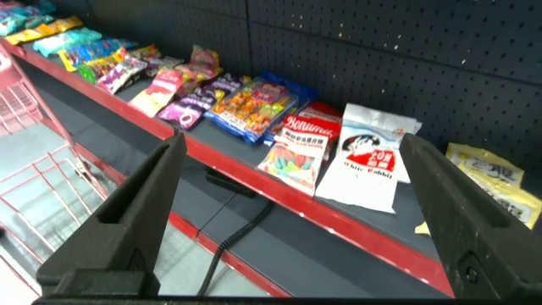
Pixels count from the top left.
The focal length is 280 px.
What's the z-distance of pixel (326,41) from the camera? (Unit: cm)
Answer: 64.0 centimetres.
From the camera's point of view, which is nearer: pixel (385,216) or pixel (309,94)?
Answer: Pixel (385,216).
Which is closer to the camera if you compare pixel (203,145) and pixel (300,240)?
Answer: Pixel (203,145).
